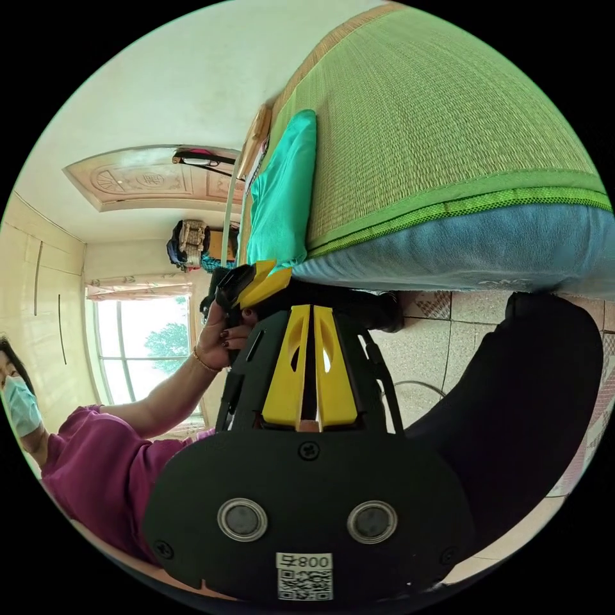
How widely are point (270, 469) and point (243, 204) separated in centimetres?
120.4

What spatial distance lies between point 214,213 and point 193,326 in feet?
6.30

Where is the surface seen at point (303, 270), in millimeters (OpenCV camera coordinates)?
(-12, -84, 346)

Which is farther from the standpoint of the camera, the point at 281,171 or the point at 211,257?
the point at 211,257

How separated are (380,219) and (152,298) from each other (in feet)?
11.22

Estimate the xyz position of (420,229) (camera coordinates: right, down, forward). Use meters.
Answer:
(0.101, -0.076, 0.135)

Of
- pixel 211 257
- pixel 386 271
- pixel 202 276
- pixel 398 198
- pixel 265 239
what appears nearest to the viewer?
pixel 398 198

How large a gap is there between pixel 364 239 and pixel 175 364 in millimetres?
3846

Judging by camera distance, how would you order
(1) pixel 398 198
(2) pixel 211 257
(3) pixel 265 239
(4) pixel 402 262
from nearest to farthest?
(1) pixel 398 198
(4) pixel 402 262
(3) pixel 265 239
(2) pixel 211 257

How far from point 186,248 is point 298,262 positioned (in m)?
2.34

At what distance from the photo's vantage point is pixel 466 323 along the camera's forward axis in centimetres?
48.8

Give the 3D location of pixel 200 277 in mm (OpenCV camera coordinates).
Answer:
(-1858, -606, 2694)

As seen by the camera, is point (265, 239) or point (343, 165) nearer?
point (343, 165)

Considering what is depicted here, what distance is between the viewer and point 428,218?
11.8 centimetres

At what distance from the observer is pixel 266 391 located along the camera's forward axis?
68mm

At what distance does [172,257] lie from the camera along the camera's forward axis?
196.4 centimetres

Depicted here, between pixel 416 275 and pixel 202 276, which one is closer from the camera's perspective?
pixel 416 275

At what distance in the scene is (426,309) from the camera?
24.80 inches

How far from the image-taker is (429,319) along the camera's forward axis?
2.033ft

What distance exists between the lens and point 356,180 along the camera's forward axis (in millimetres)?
190

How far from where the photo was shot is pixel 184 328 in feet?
9.19

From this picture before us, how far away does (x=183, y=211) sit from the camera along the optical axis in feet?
5.46

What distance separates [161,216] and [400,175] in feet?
9.03
